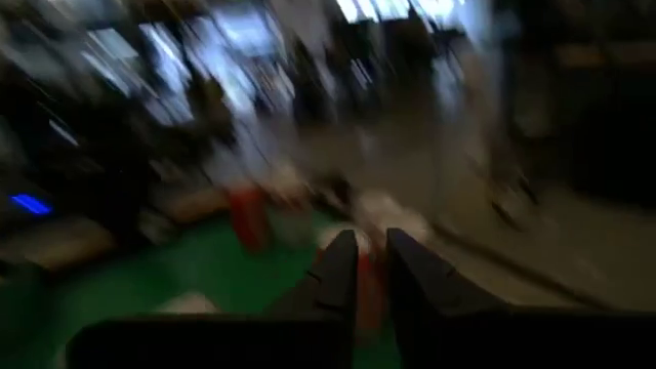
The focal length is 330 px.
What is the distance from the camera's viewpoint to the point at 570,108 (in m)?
2.180

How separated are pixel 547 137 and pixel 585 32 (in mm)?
687

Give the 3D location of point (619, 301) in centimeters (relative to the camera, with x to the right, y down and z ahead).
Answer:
(120.9, 47.9, 136.4)

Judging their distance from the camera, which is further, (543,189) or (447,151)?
(447,151)

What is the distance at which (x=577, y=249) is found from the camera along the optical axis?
1.673m

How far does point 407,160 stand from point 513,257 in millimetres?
1441

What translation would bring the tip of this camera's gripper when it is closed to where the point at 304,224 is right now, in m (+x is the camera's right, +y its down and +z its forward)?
(-0.051, 0.049, 0.469)

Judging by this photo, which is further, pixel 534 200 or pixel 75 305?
pixel 534 200

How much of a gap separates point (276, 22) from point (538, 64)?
2.510 metres

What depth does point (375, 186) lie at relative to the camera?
2.672m

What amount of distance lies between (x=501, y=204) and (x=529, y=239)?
1.239 feet

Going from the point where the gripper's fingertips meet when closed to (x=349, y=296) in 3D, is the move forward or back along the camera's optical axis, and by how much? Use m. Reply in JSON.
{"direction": "back", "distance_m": 0.045}

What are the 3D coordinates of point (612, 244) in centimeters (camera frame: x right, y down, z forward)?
(144.4, 29.5, 166.9)

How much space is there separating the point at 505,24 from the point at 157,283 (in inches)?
114.91

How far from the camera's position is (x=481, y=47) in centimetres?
314.4

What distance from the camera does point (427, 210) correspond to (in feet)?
7.238

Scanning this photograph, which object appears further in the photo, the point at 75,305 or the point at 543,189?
the point at 543,189

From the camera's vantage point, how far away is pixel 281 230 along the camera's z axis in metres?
0.582

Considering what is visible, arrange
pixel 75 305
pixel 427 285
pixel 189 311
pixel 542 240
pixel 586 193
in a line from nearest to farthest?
pixel 427 285 < pixel 189 311 < pixel 75 305 < pixel 542 240 < pixel 586 193

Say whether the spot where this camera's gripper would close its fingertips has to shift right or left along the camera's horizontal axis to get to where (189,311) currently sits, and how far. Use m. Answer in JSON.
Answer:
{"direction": "left", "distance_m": 0.136}

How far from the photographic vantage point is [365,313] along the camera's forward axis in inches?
14.60

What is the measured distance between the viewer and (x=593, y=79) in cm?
203.1

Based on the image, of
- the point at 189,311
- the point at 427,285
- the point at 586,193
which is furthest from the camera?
the point at 586,193

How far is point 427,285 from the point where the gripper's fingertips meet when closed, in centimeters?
4.3

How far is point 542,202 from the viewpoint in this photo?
6.920 ft

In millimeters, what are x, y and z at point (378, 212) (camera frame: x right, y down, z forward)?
(62, 32, 406)

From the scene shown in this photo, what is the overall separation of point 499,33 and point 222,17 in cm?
253.9
